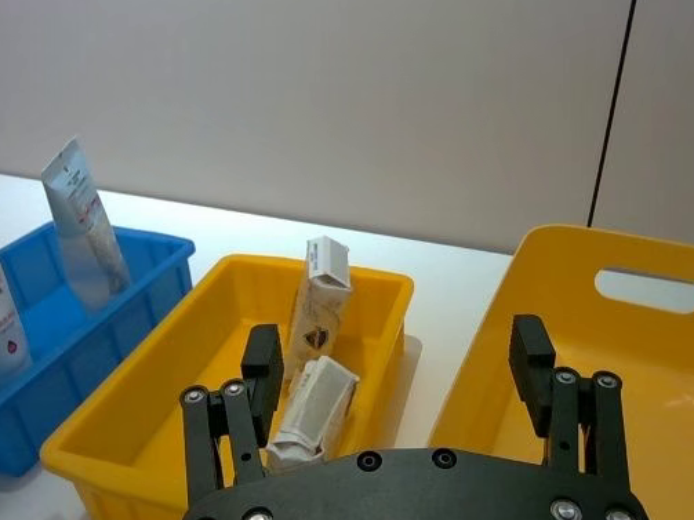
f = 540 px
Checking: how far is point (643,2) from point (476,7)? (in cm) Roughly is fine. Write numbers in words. Fourteen centimetres.
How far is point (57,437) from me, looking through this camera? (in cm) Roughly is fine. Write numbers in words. Thirty-three centimetres.
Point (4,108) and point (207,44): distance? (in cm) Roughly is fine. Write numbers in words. Thirty-six centimetres.
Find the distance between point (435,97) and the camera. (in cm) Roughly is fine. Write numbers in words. Fifty-six centimetres.
